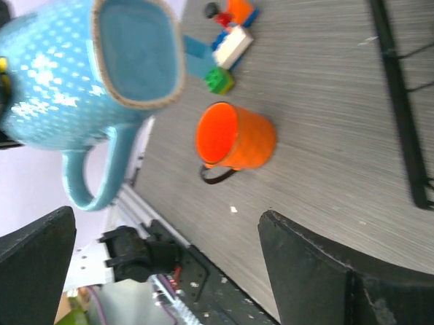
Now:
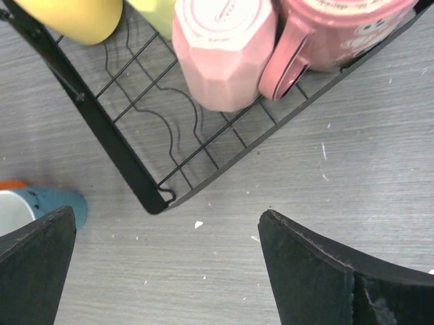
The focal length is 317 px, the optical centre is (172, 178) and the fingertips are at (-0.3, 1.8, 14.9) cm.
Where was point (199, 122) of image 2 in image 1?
out of view
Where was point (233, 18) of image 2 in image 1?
out of view
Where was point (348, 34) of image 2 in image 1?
out of view
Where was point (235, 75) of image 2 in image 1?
out of view
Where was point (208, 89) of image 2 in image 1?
out of view
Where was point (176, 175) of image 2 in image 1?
out of view
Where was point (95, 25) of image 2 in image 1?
out of view
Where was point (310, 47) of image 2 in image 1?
out of view
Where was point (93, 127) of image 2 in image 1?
[391, 90]
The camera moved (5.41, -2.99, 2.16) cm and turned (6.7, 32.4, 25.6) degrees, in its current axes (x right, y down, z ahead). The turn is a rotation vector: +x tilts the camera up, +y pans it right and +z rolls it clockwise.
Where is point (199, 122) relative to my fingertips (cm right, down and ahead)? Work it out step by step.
In image 1: out of view, so can't triangulate
Depth by eye ≈ 33.8 cm
Right of the camera = (x - centre x) · depth / focal length = (199 - 172) · 33.8 / 317 = 2.9 cm
Down from the camera = (y - centre y) · depth / focal length = (122 - 178) · 33.8 / 317 = -6.0 cm
From the fingertips = (right, down, depth) - fingertips = (2.9, -6.0, 33.8) - (-0.3, 1.8, 14.9) = (3.2, -7.8, 18.9) cm
Would closing now pinch that exact spot? no
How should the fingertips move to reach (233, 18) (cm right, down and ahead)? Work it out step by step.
In image 1: out of view, so can't triangulate
Depth by eye ≈ 19.8 cm
Right of the camera = (x - centre x) · depth / focal length = (233 - 172) · 19.8 / 317 = 3.8 cm
Down from the camera = (y - centre y) · depth / focal length = (18 - 178) · 19.8 / 317 = -10.0 cm
From the fingertips = (right, down, depth) - fingertips = (3.8, -10.0, 19.8) - (-0.3, 1.8, 14.9) = (4.1, -11.8, 4.9) cm
Would closing now pinch that exact spot? no
